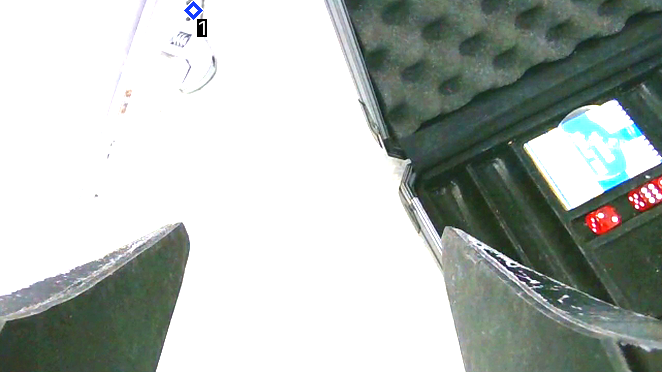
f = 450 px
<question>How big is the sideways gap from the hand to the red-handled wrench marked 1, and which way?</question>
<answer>Left 5.7 in</answer>
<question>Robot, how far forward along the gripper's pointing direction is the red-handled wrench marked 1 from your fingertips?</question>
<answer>14.1 in</answer>
